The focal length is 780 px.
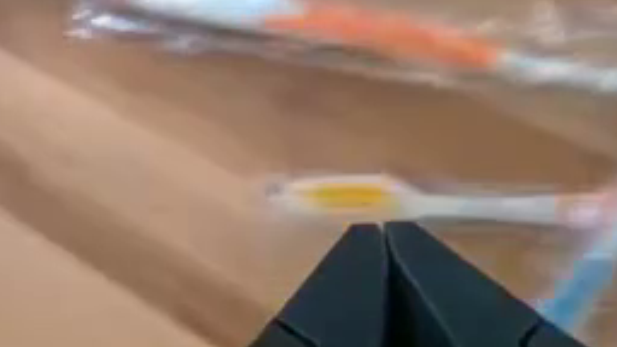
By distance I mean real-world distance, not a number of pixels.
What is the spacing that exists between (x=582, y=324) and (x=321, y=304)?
11.5 cm

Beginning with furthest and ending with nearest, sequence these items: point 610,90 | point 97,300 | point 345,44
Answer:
point 97,300, point 345,44, point 610,90

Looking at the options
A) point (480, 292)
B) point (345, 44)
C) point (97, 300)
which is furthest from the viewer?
point (97, 300)

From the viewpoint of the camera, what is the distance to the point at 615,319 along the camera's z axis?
0.565 feet

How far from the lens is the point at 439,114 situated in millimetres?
190

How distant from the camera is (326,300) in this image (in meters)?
0.080

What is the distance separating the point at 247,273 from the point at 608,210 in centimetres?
9.1

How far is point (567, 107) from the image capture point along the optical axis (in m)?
0.178

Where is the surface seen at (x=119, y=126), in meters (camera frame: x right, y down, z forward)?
(-0.055, -0.014, 0.227)

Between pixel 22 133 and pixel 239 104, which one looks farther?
pixel 22 133

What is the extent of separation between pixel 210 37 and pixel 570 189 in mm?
104

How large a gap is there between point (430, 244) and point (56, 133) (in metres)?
0.167

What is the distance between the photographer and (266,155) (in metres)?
0.208

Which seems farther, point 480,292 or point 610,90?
point 610,90

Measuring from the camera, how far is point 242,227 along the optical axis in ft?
0.686

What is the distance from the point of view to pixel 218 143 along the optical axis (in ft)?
0.701

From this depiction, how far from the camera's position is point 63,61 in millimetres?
237

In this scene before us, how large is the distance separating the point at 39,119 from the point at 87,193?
3.0cm

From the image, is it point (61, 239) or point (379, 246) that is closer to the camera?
point (379, 246)

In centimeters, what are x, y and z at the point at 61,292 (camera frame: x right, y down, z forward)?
(-7.2, 3.4, 23.1)

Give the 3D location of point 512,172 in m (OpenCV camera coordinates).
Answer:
(0.048, 0.000, 0.183)

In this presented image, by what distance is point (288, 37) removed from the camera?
0.679ft

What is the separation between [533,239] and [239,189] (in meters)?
0.077
